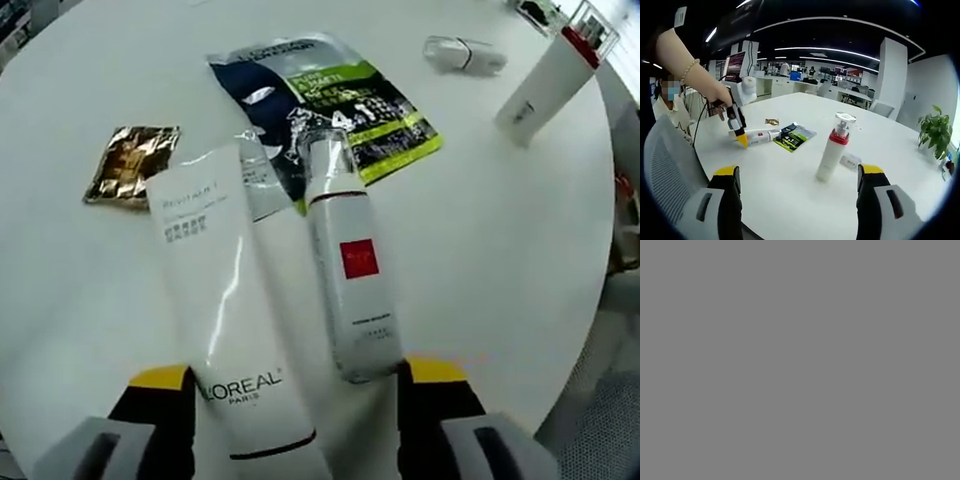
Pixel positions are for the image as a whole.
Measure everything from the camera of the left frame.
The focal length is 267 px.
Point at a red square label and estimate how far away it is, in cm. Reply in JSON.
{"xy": [350, 275], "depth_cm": 10.8}
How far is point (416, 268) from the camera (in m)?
0.140
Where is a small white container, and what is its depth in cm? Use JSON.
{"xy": [464, 53], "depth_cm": 17.5}
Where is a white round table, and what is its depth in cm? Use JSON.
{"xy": [76, 305], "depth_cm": 12.5}
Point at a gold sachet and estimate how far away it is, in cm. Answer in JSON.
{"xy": [133, 160], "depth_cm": 15.1}
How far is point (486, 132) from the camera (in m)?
0.174
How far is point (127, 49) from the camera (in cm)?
19.4
